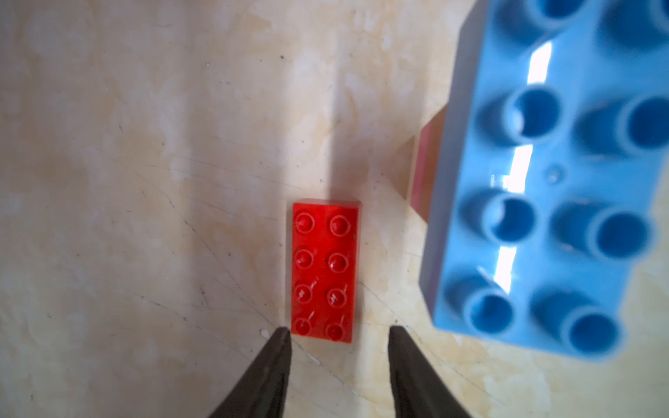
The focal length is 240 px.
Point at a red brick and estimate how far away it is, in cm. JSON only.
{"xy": [321, 271], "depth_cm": 11.3}
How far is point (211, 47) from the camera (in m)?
0.127
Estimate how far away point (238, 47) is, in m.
0.125
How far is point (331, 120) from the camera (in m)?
0.121
